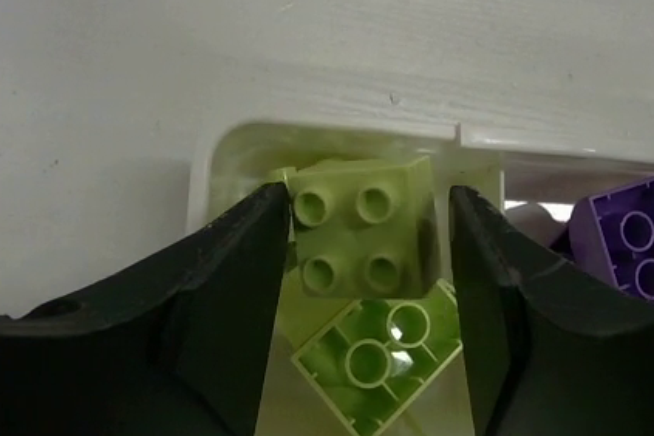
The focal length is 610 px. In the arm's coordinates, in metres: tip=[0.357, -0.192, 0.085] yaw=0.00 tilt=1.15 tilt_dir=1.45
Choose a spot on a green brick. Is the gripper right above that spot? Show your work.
Green brick: pixel (364, 212)
Spot straight below the gripper: (377, 198)
Gap right in the image ~ -0.003 m
Gap up in the image ~ -0.003 m
Image right, in the arm's axes = (cos(yaw), sin(yaw)) = (cos(0.00), sin(0.00)) = (1.000, 0.000)
Image up, in the arm's axes = (-sin(yaw), cos(yaw)) = (0.000, 1.000)
Move = gap right * image right + gap up * image up = -0.003 * (1.000, 0.000) + (-0.003) * (0.000, 1.000) = (-0.003, -0.003) m
Goal = tip + move = (0.357, -0.192) + (-0.003, -0.003) = (0.354, -0.195) m
Distance to move = sqrt((-0.003)**2 + (-0.003)**2) = 0.004 m
Lined up (within 0.02 m)? 0.004 < 0.02, so yes
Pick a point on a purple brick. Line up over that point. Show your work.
Purple brick: pixel (625, 235)
Spot straight below the gripper: (377, 198)
Gap right in the image ~ 0.092 m
Gap up in the image ~ -0.006 m
Image right, in the arm's axes = (cos(yaw), sin(yaw)) = (cos(0.00), sin(0.00)) = (1.000, 0.000)
Image up, in the arm's axes = (-sin(yaw), cos(yaw)) = (0.000, 1.000)
Move = gap right * image right + gap up * image up = 0.092 * (1.000, 0.000) + (-0.006) * (0.000, 1.000) = (0.092, -0.006) m
Goal = tip + move = (0.357, -0.192) + (0.092, -0.006) = (0.449, -0.198) m
Distance to move = sqrt(0.092**2 + (-0.006)**2) = 0.092 m
Lined up to begin with (within 0.02 m)? 0.092 >= 0.02, so no
